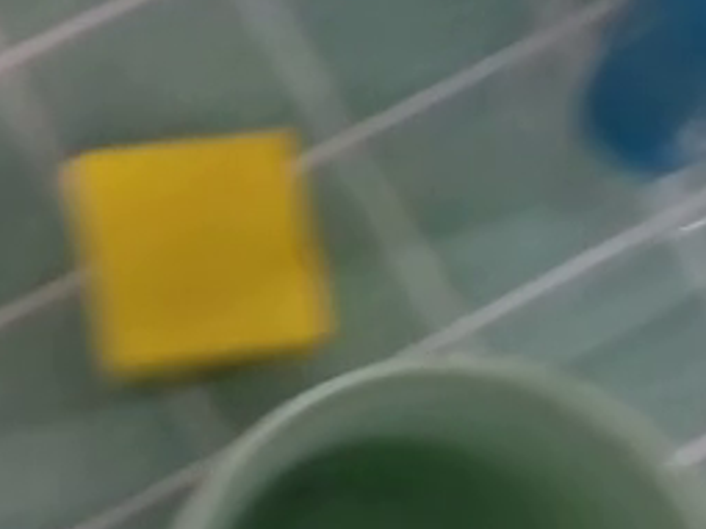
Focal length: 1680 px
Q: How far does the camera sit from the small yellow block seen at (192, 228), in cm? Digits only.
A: 27.7
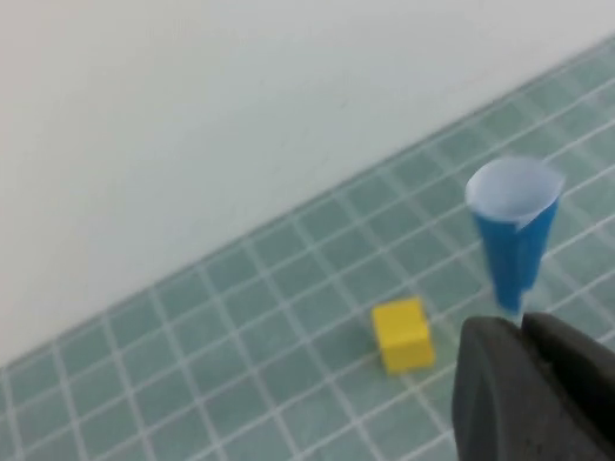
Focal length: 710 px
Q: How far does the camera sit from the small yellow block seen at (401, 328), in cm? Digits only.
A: 52.6
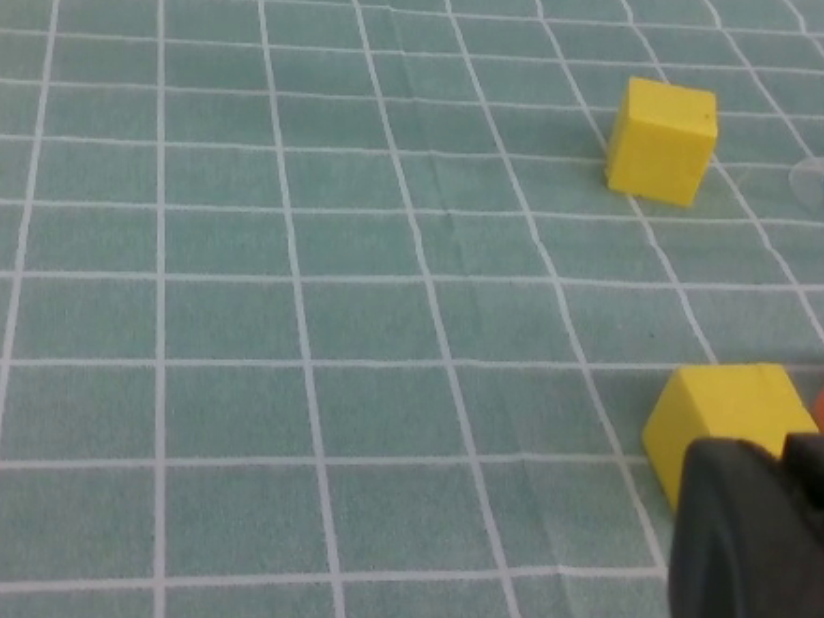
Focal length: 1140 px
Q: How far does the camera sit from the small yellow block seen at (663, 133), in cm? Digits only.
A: 46.4
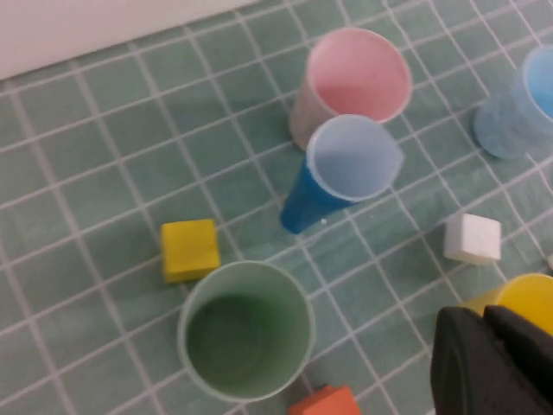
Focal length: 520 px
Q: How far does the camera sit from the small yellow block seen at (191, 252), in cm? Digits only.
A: 36.4
